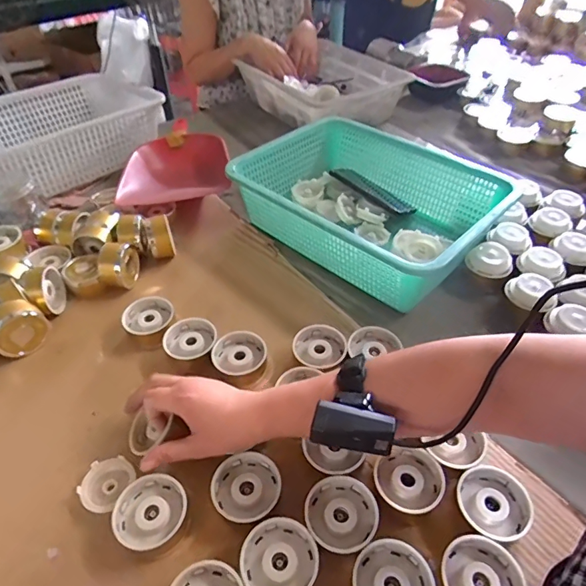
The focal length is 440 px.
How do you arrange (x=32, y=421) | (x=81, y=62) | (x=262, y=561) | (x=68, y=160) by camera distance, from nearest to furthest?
(x=262, y=561) < (x=32, y=421) < (x=68, y=160) < (x=81, y=62)

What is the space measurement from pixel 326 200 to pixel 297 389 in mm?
430

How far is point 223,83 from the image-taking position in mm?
1172

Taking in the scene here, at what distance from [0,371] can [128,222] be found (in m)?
0.272

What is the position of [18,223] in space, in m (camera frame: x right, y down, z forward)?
(-0.437, -0.111, 0.706)

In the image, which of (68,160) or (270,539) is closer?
(270,539)

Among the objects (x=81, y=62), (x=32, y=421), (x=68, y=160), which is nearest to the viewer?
(x=32, y=421)

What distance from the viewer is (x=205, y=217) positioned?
2.524ft

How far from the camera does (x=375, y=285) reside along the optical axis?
24.91 inches

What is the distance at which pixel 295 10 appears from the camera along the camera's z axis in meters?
1.086

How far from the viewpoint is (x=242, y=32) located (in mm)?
1061

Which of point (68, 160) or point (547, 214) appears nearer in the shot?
point (547, 214)

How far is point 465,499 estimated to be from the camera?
43.6 centimetres

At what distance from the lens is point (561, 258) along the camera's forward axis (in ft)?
2.032

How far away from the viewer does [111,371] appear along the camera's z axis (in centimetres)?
56.7

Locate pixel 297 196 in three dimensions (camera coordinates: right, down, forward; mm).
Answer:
(8, -172, 786)

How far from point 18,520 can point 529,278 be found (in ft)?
2.164

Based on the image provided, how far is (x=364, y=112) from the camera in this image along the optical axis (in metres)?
0.928

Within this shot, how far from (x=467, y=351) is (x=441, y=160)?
15.58 inches

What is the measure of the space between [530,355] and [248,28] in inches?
40.60

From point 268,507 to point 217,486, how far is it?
5.6 centimetres

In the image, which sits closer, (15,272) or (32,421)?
(32,421)

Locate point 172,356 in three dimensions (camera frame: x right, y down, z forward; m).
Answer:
(-0.152, 0.080, 0.560)
